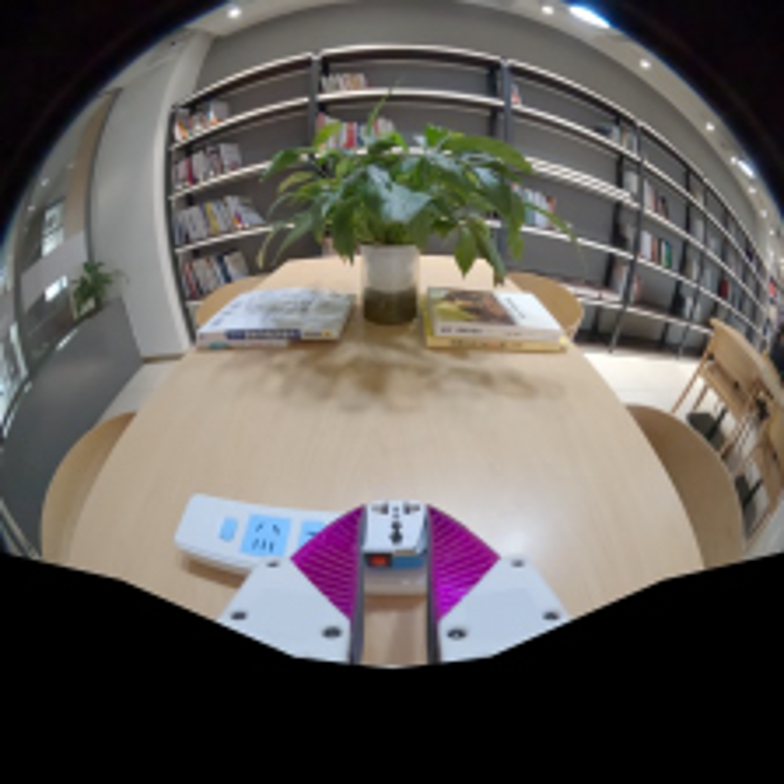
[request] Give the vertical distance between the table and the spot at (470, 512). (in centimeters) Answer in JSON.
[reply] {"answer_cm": 0}
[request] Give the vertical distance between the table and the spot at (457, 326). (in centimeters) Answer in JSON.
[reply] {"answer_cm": 3}
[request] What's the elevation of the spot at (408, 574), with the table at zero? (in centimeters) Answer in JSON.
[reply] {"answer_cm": 3}
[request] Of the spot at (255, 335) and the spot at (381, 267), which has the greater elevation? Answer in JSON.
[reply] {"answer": "spot at (381, 267)"}
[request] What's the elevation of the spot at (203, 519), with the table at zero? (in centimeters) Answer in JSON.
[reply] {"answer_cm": 3}
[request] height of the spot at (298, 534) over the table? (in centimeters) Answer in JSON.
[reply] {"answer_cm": 3}
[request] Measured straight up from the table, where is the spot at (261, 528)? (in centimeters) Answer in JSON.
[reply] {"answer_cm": 3}
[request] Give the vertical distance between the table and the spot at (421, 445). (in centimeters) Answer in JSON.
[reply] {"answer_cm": 0}
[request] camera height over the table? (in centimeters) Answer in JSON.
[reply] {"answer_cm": 22}
